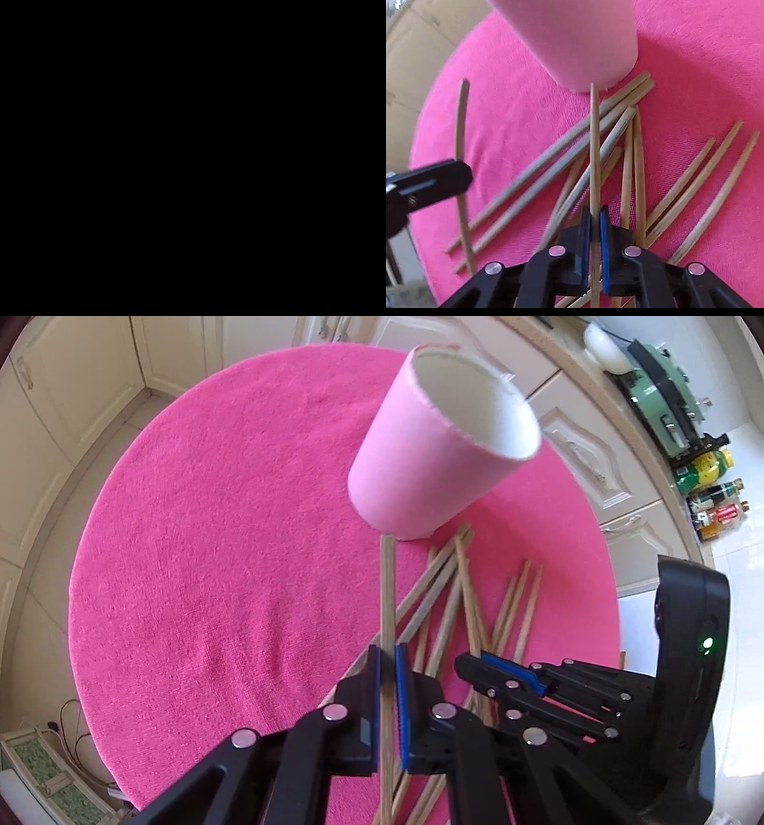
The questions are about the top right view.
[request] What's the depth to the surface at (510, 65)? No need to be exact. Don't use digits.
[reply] seven inches
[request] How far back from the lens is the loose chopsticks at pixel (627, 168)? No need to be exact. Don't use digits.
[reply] five inches
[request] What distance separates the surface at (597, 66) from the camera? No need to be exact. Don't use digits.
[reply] five inches
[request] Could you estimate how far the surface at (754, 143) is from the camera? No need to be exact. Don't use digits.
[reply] four inches
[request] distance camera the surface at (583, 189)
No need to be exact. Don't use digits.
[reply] five inches
